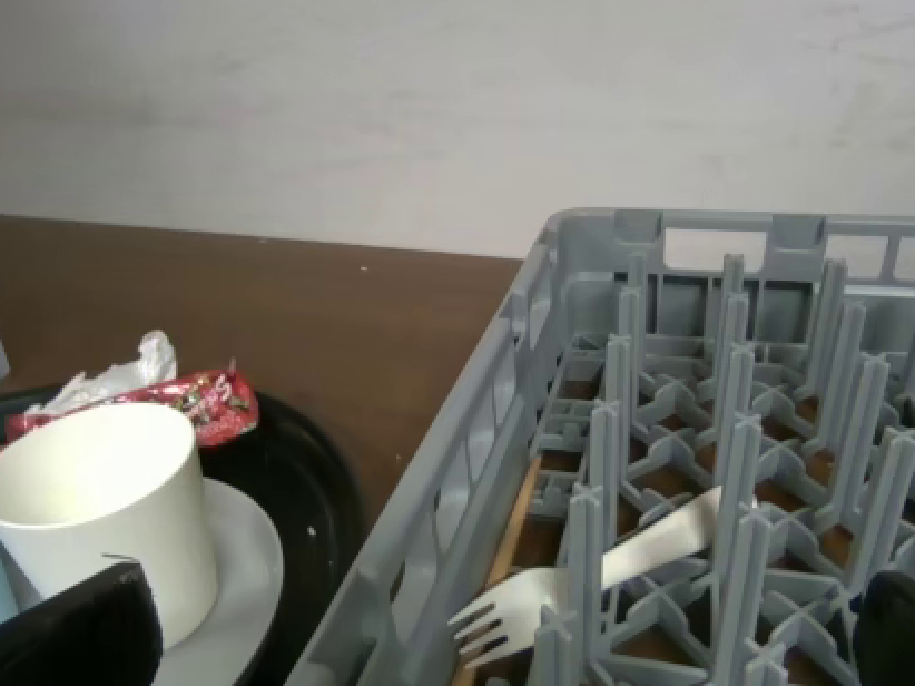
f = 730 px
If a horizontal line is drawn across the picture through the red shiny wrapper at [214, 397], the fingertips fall below it.
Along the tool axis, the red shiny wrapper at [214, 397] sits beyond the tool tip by 0.310 m.
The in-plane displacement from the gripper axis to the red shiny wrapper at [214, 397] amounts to 0.173 m to the left and 0.140 m down.
